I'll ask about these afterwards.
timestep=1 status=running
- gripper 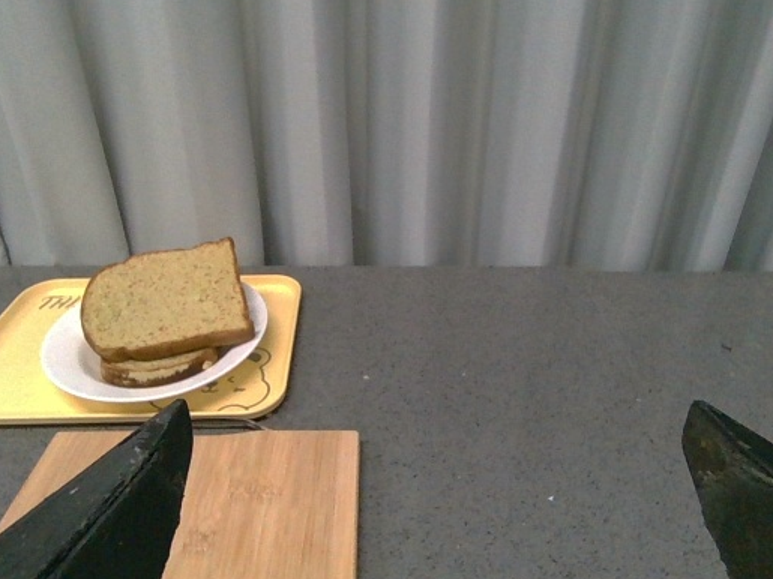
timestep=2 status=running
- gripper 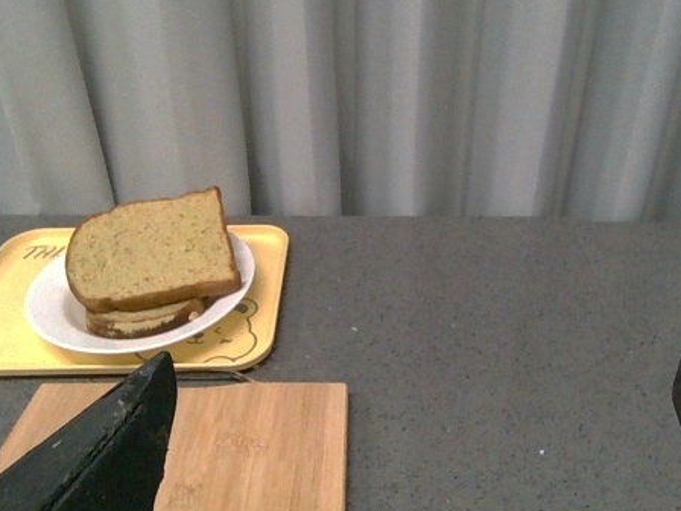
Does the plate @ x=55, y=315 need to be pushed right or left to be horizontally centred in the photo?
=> Right.
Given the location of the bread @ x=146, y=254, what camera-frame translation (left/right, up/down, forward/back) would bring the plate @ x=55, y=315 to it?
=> 81 millimetres right, 53 millimetres up, 5 millimetres back.
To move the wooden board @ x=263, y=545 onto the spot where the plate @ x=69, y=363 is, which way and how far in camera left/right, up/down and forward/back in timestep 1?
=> 196 millimetres left, 95 millimetres up, 143 millimetres forward.
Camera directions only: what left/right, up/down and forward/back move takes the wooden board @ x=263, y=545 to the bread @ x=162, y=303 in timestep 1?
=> 112 millimetres left, 148 millimetres up, 138 millimetres forward.
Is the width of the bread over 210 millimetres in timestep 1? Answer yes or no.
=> No.
